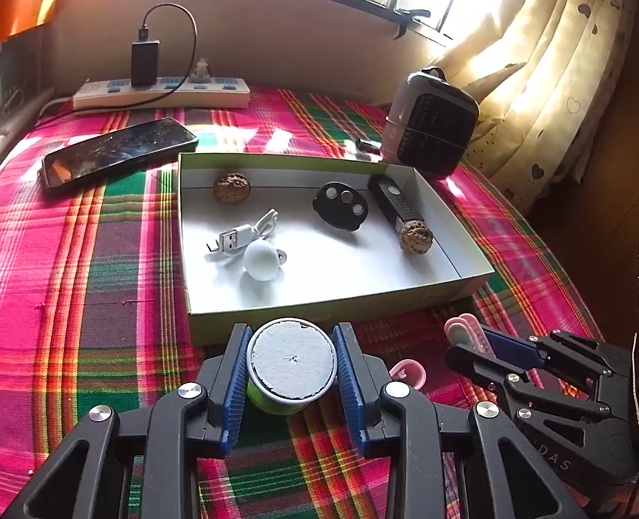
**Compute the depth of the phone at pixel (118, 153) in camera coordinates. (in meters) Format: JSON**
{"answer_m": 0.229}

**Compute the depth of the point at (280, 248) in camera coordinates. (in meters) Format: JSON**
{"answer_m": 0.224}

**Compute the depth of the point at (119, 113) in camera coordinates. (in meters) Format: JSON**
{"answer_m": 0.304}

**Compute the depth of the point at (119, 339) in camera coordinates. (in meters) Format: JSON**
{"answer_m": 0.143}

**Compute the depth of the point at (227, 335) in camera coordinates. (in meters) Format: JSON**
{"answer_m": 0.154}

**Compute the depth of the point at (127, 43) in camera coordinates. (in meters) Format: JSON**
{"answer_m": 0.353}

